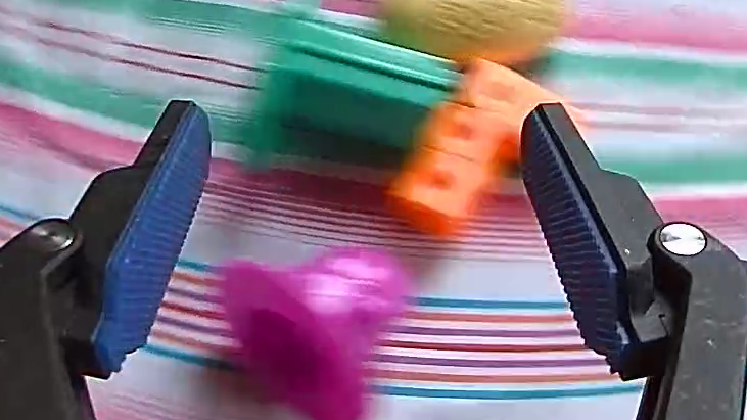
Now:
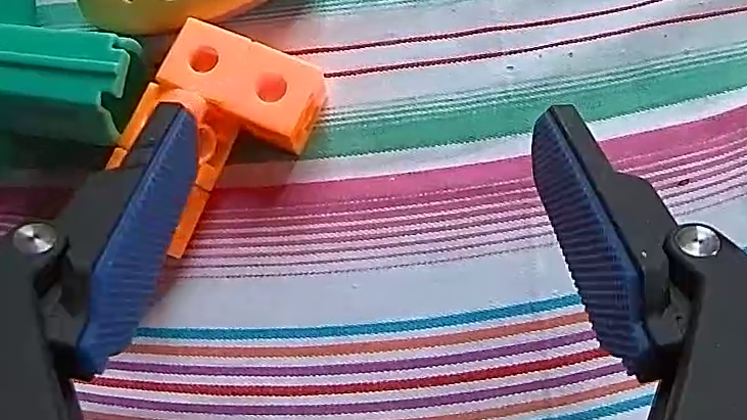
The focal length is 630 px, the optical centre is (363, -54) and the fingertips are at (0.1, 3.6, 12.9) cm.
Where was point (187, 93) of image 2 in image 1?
[491, 115]
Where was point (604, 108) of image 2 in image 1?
[731, 175]
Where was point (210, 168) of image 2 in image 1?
[488, 176]
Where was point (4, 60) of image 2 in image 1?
[351, 62]
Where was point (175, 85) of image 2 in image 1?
[479, 107]
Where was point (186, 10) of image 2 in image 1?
[475, 53]
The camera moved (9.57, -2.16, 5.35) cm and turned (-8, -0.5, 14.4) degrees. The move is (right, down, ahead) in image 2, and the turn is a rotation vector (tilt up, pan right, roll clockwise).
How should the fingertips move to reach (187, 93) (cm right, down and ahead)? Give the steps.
Match in image 1: (491, 115)
Lens distortion: small
Without the rotation = (491, 115) rotated by (8, 0.5, -14.4) degrees = (520, -12)
Shift in x = 520 - 187 = 333 px
Pixels from centre = 520 - 363 = 157 px
Depth = (focal length · move right - pixels from centre · move ahead) / shift = (630 · 9.57 - 157 · 5.35) / 333 = (6029.1 - 839.95) / 333 = 5189.15 / 333 = 15.6 cm
Right of the camera ≈ -4.6 cm
Down from the camera ≈ 3.8 cm
From the fingertips = (right, down, depth) - fingertips = (-4.6, 3.8, 15.6) - (0.1, 3.6, 12.9) = (-4.7, 0.2, 2.7) cm
Between the fingers? no
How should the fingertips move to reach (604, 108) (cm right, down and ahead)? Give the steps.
Match in image 1: (731, 175)
Lens distortion: too large to triangulate
Depth by eye ≈ 15.7 cm
Right of the camera ≈ 6.5 cm
Down from the camera ≈ 4.4 cm
From the fingertips = (right, down, depth) - fingertips = (6.5, 4.4, 15.7) - (0.1, 3.6, 12.9) = (6.4, 0.8, 2.8) cm
Between the fingers? no
